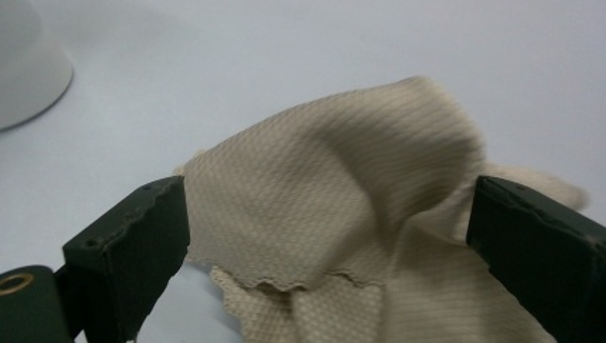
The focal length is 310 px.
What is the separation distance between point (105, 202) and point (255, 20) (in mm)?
164

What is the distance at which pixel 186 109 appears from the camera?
0.19 metres

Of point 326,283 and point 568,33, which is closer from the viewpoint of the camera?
point 326,283

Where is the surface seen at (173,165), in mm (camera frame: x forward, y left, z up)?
(169, 70, 3)

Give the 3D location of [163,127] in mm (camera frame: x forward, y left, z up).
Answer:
(182, 82, 25)

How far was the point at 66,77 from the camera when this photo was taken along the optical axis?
0.655 feet

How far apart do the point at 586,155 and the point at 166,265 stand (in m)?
0.21

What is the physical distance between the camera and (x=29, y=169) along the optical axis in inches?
6.59

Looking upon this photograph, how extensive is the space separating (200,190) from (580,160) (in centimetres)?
19.6

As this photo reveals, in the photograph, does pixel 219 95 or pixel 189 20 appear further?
pixel 189 20

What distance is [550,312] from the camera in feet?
0.21

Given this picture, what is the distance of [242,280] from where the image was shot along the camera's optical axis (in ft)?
0.38

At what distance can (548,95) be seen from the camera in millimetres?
192

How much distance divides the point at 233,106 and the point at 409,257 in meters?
0.13

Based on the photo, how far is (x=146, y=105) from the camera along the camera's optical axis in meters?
0.19

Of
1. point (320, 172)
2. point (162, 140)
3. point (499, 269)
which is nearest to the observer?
point (499, 269)

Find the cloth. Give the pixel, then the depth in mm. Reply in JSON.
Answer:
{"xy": [336, 207], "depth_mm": 108}

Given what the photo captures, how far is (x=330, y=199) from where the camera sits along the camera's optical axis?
10.6 centimetres
